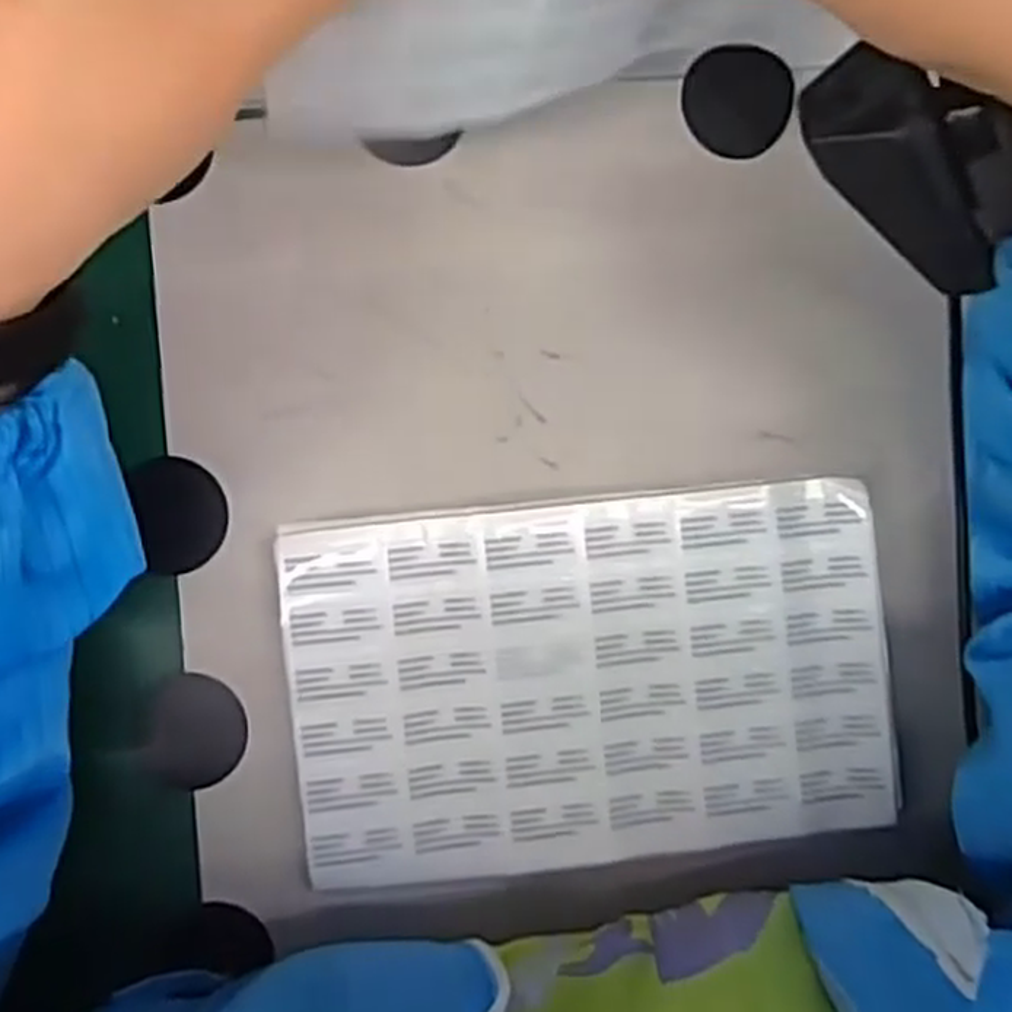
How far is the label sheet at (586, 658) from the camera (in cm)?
34.9
